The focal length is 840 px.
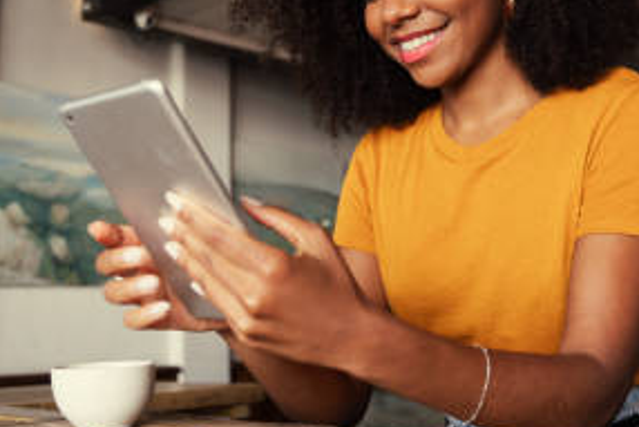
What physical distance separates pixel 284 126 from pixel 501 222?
5.01m

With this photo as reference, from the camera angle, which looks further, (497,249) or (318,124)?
(318,124)

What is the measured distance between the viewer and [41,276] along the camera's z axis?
4815mm

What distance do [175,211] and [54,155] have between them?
13.9 ft

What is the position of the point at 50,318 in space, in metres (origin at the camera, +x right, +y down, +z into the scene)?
(-1.44, 0.55, 4.86)

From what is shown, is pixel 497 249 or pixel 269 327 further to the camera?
pixel 497 249

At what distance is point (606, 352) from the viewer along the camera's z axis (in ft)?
3.44

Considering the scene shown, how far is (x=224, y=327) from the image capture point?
1110mm

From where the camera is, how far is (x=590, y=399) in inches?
39.3

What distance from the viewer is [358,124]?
1815 mm

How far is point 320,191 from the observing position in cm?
646

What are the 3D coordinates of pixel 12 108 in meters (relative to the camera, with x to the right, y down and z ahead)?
(-1.64, -0.58, 4.71)

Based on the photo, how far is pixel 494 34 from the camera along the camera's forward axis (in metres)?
1.45

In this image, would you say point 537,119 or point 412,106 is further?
point 412,106

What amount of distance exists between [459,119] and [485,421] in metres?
0.70

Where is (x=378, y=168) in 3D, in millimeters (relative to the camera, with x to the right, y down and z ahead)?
(113, -85, 1582)

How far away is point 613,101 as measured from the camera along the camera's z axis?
1.25m

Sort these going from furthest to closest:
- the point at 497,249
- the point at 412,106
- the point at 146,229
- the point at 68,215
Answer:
1. the point at 68,215
2. the point at 412,106
3. the point at 497,249
4. the point at 146,229

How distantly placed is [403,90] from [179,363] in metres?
4.11

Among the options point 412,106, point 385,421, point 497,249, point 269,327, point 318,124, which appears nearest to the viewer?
point 269,327

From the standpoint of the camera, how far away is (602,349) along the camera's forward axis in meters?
1.05

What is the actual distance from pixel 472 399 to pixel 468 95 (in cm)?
71

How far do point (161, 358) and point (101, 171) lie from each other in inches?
182
